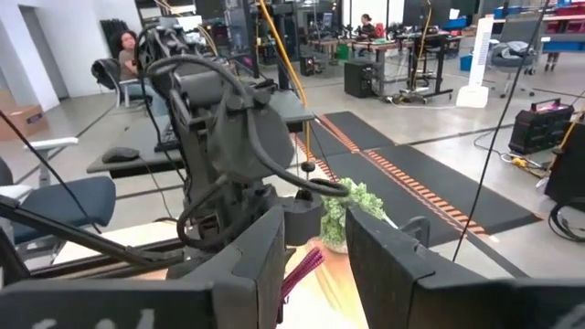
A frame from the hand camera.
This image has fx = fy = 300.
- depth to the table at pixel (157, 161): 3 feet
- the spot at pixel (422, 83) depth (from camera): 16 feet
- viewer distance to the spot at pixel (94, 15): 17 feet
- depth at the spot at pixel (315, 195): 1 foot
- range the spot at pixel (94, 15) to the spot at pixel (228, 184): 21 feet
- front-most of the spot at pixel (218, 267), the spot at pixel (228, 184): the spot at pixel (218, 267)
